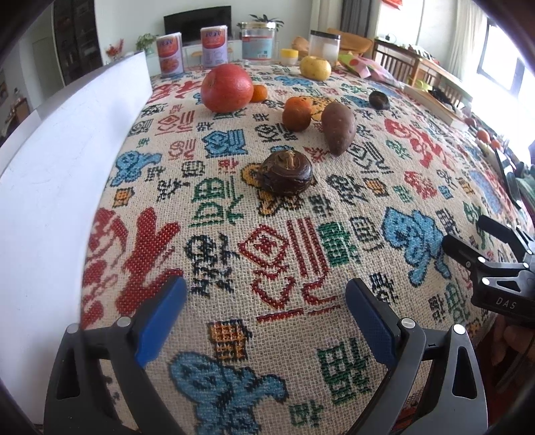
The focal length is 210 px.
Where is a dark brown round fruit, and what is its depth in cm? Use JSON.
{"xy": [287, 172], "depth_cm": 13.8}
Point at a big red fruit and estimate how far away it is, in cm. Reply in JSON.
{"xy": [227, 87], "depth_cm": 19.1}
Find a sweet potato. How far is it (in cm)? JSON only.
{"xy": [338, 127], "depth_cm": 17.3}
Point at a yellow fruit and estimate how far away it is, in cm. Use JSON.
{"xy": [315, 67], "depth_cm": 31.9}
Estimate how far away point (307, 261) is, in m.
0.123
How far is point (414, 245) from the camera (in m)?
0.130
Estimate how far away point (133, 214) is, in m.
0.140
